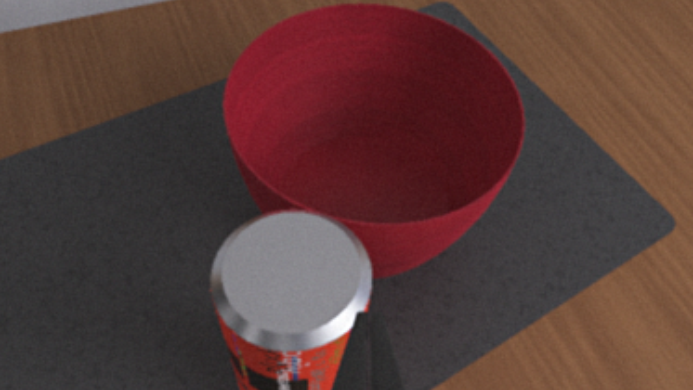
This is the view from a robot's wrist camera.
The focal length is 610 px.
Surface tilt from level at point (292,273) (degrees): 0
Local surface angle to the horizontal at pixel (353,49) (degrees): 80
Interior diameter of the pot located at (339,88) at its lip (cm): 14.8
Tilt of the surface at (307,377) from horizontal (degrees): 90
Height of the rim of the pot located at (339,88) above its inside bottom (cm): 8.8
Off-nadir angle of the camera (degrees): 36
